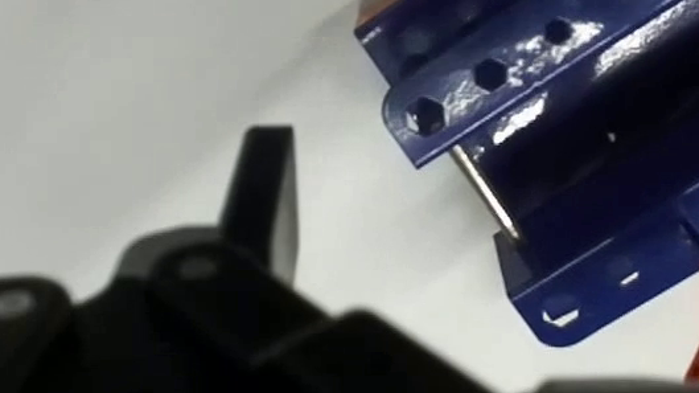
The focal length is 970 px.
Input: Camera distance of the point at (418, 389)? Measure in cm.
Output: About 8.7 cm.
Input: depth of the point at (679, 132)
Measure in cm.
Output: Close to 38.2 cm.
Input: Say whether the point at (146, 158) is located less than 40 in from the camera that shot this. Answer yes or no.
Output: Yes.
